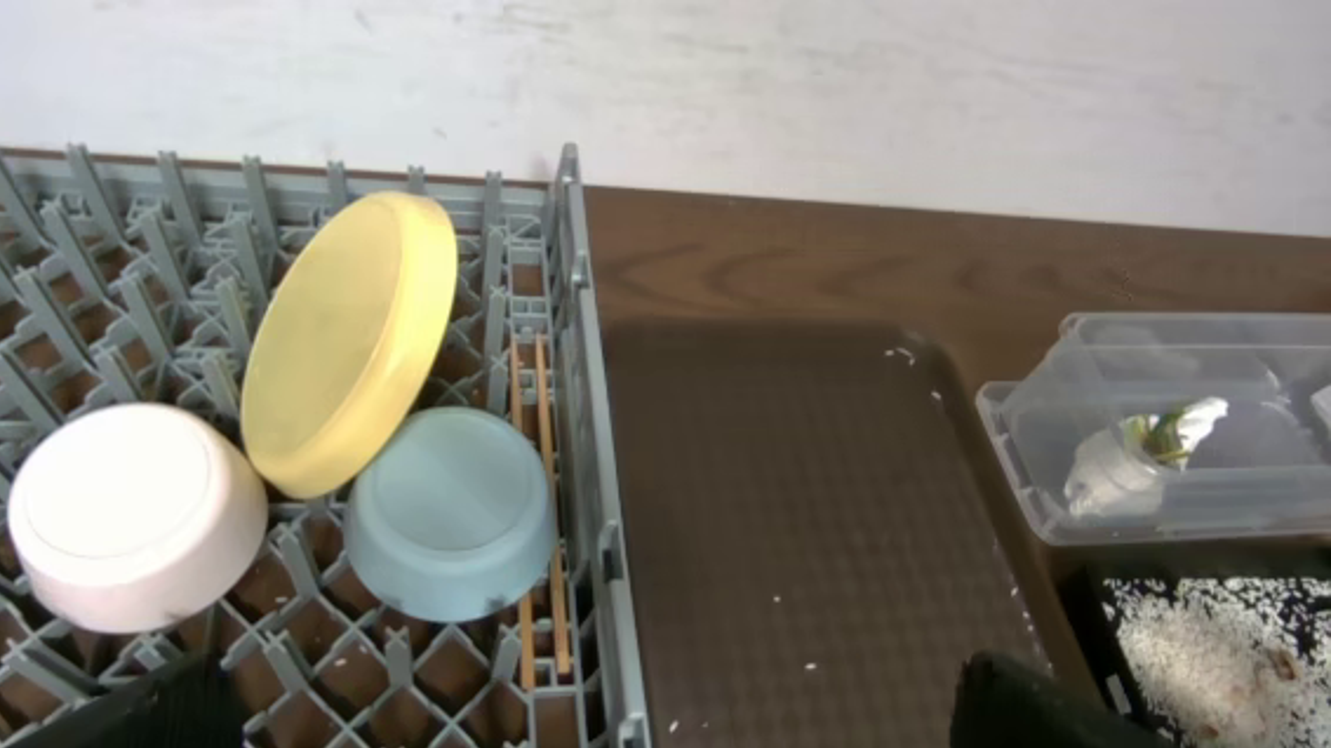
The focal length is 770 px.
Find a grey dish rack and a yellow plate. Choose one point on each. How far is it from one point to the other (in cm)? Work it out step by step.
Grey dish rack: pixel (38, 278), depth ≈ 43.3 cm
Yellow plate: pixel (356, 318), depth ≈ 39.5 cm
Offset across the image ≈ 19.7 cm
Depth offset = 43.3 − 39.5 = 3.8 cm
Distance = √(offset across the image² + depth offset²) = √(19.7² + 3.8²) = 20.1 cm
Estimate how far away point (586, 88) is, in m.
0.59
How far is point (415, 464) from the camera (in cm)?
39.5
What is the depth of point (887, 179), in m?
0.70
